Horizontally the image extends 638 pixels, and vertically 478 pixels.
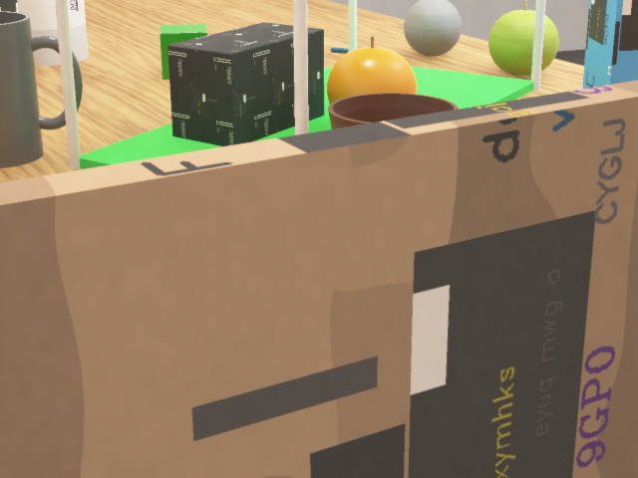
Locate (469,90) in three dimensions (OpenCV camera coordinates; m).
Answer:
(0.147, -0.146, 1.079)

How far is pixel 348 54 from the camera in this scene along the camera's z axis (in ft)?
3.013

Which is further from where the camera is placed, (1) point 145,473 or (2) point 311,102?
(2) point 311,102

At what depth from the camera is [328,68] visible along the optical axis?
117.7 cm

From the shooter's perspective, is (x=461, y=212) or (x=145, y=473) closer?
(x=145, y=473)

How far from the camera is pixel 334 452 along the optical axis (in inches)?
15.39

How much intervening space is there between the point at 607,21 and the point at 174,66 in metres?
0.370

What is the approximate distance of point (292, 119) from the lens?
950 mm

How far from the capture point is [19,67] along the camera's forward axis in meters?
0.860

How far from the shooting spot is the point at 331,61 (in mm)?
1252

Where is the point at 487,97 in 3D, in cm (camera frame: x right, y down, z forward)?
(16.1, -13.6, 105.2)

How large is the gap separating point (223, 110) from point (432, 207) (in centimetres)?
52.8

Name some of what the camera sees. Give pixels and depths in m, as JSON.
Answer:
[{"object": "ball", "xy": [432, 27], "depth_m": 1.232}]

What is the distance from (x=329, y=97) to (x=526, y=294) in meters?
0.531

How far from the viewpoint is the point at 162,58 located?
3.805 feet

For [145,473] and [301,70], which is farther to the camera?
[301,70]

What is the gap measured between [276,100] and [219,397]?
1.942 feet

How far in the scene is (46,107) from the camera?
106.1 centimetres
